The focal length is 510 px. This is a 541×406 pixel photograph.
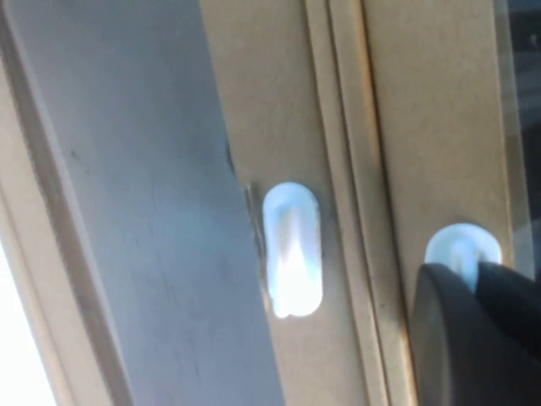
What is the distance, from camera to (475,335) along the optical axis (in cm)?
7.3

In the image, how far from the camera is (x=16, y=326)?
0.661ft

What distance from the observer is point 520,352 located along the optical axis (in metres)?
0.065

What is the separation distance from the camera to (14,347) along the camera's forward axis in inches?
7.87

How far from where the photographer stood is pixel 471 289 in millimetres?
103

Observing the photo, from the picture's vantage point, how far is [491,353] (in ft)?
0.210

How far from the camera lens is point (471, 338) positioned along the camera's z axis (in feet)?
0.233

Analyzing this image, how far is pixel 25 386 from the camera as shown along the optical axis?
0.665 feet
